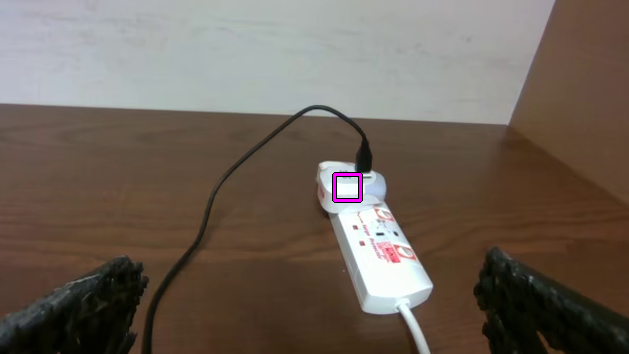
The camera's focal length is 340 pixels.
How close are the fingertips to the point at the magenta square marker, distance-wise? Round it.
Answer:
Approx. 26 centimetres.
